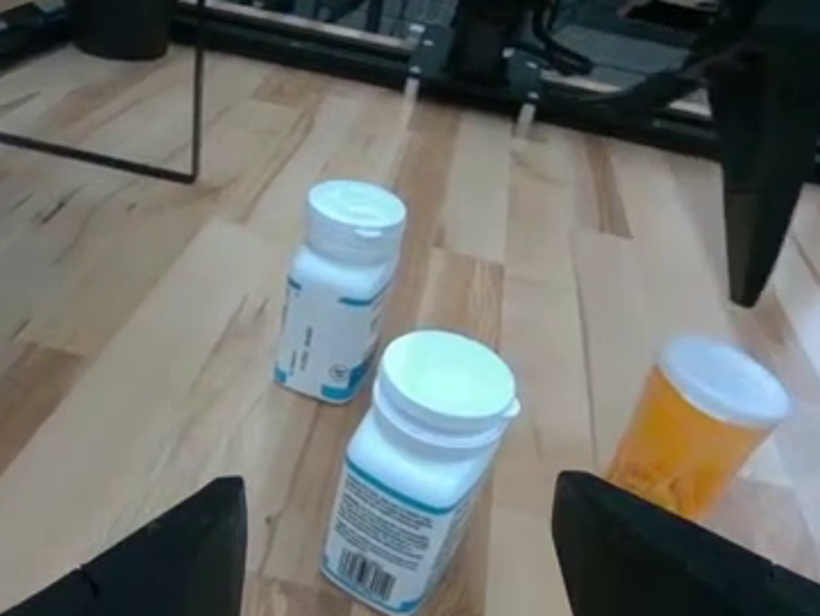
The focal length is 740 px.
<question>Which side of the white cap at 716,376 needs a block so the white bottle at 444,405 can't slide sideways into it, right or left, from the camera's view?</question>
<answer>left</answer>
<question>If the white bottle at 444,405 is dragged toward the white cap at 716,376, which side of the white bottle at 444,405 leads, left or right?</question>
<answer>right</answer>
